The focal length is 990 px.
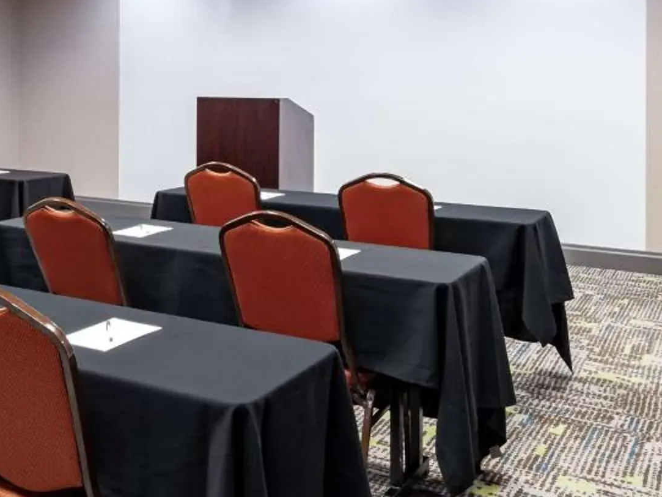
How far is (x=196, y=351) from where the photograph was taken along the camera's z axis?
2.23 meters

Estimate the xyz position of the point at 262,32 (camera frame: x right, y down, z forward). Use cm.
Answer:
(-65, -197, 903)

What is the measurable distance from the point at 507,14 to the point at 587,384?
13.2 ft

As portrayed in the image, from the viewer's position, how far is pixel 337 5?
8.69 metres

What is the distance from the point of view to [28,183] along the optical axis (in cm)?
651

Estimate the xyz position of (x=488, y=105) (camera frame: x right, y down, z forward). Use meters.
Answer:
(1.20, -1.13, 8.19)

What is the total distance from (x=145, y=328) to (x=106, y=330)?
0.10 metres

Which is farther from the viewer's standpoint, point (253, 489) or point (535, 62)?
point (535, 62)

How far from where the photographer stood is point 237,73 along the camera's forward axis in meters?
9.19

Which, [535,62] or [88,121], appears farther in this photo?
[88,121]

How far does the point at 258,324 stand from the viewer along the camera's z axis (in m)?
3.42

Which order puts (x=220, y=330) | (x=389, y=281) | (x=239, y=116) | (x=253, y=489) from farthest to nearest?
(x=239, y=116), (x=389, y=281), (x=220, y=330), (x=253, y=489)

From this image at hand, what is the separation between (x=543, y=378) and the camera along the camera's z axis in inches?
194

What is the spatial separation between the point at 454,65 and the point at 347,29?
1013 millimetres

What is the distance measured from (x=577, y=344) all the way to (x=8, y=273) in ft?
10.1

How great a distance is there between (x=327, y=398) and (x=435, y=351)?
1069 mm

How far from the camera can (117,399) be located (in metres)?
2.00

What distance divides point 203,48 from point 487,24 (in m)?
2.71

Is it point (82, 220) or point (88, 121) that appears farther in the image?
point (88, 121)

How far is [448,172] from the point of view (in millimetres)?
8380

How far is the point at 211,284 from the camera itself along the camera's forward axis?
3.69 m

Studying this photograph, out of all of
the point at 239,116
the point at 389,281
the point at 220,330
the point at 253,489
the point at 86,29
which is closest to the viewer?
the point at 253,489

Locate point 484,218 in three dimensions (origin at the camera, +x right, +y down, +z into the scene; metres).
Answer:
(0.67, -0.14, 4.71)
